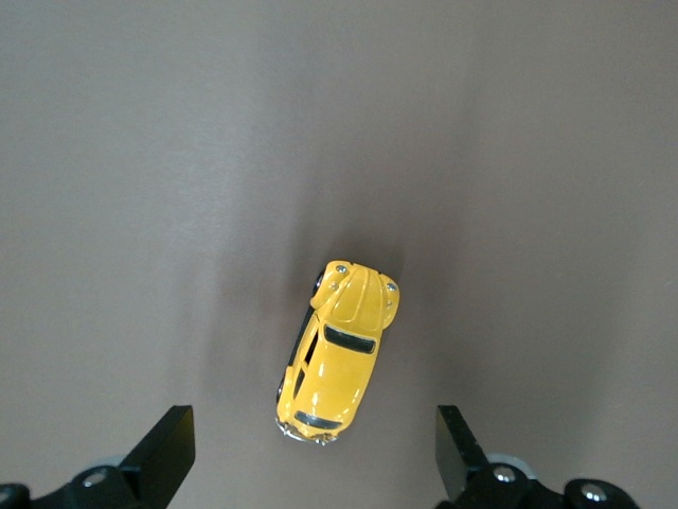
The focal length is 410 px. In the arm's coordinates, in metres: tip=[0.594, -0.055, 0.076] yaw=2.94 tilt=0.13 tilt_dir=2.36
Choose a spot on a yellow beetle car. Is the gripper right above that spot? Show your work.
Yellow beetle car: pixel (354, 299)
Spot straight below the gripper: (311, 359)
Gap right in the picture ≈ 0.025 m
Gap up in the picture ≈ 0.030 m
Picture right, in the arm's axes = (cos(yaw), sin(yaw)) = (cos(2.94), sin(2.94)) = (-0.980, 0.200)
Picture up, in the arm's axes = (-sin(yaw), cos(yaw)) = (-0.200, -0.980)
Move = gap right * picture right + gap up * picture up = 0.025 * (-0.980, 0.200) + 0.030 * (-0.200, -0.980) = (-0.030, -0.024) m
Goal = tip + move = (0.594, -0.055) + (-0.030, -0.024) = (0.564, -0.079) m
Distance to move = sqrt((-0.030)^2 + (-0.024)^2) = 0.038 m
Lined up (within 0.02 m)? 0.038 >= 0.02, so no
